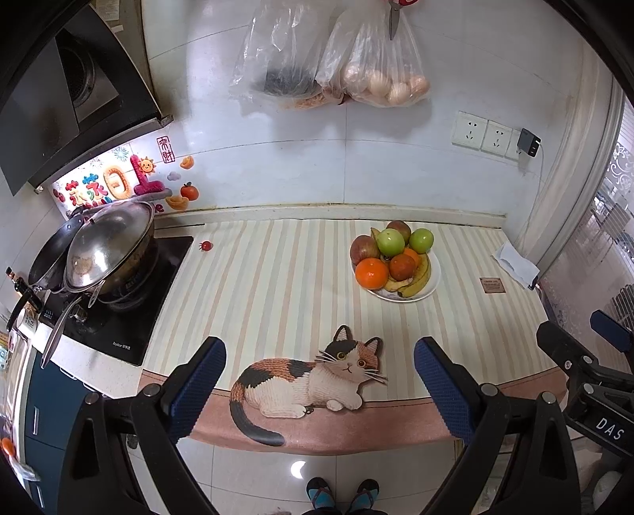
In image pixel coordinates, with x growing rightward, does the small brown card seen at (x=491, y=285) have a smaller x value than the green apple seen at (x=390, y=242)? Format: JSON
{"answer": "no"}
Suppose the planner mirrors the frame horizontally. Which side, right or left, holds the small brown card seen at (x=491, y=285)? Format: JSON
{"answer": "left"}
